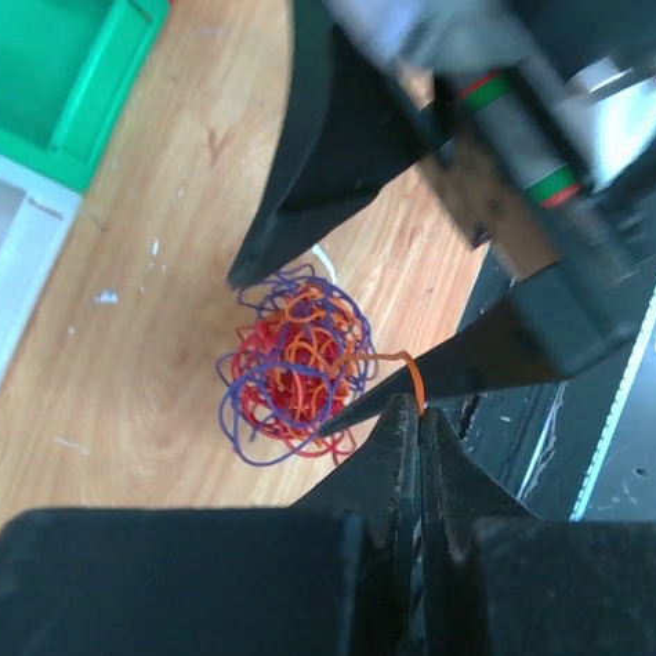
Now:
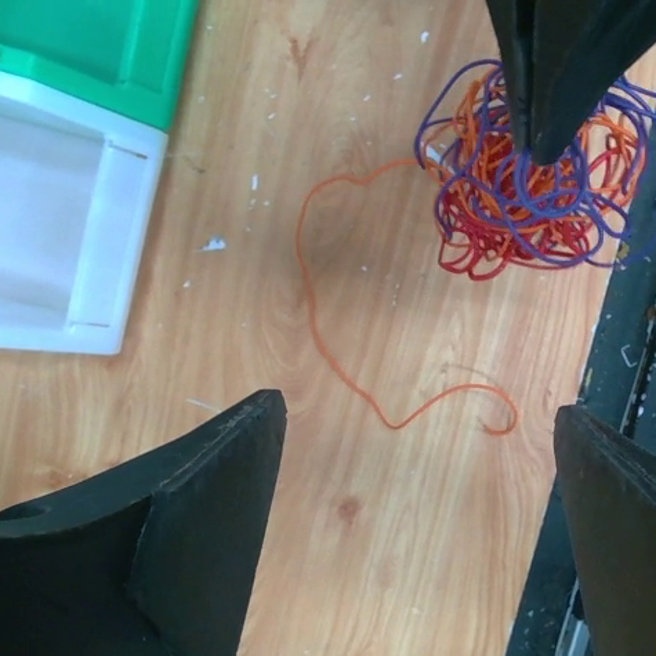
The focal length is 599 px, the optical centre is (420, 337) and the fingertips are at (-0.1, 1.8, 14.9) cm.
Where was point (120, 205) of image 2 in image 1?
[28, 257]
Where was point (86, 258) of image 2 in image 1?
out of view
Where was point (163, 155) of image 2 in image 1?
[75, 215]
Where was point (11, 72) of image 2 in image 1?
out of view
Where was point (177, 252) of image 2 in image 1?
[67, 299]
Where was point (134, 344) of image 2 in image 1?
[7, 383]
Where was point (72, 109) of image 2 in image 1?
[4, 169]
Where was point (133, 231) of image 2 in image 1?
[35, 282]
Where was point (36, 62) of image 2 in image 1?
out of view
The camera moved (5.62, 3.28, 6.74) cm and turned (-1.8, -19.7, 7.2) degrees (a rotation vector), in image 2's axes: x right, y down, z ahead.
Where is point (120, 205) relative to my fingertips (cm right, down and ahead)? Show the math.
Same point in image 1: (28, 257)
Lens distortion: small
With the camera's turn undone = (28, 257) rotated by (1.8, 19.7, -7.2) degrees = (268, 281)
Disparity in x = 268 - 120 = 148 px
Pixels from centre = 268 - 420 = -152 px
Depth = (focal length × move right - pixels from centre × move ahead) / disparity = (599 × 5.62 - (-152) × 6.74) / 148 = (3366.38 - (-1024.48)) / 148 = 4390.86 / 148 = 29.7 cm
Right of the camera = (x - centre x) × depth / focal length = (120 - 420) × 29.7 / 599 = -14.9 cm
Down from the camera = (y - centre y) × depth / focal length = (205 - 337) × 29.7 / 599 = -6.5 cm
Offset = (right, down, depth) - fingertips = (-14.9, -6.5, 29.7) - (-0.1, 1.8, 14.9) = (-14.8, -8.3, 14.8) cm
Would closing now pinch that exact spot? no
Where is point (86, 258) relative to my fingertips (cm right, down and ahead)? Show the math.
Same point in image 1: out of view, so can't triangulate
Estimated depth ≈ 29.6 cm
Right of the camera ≈ -16.7 cm
Down from the camera ≈ -3.9 cm
Offset = (right, down, depth) - fingertips = (-16.7, -3.9, 29.6) - (-0.1, 1.8, 14.9) = (-16.6, -5.7, 14.7) cm
Would closing now pinch that exact spot? no
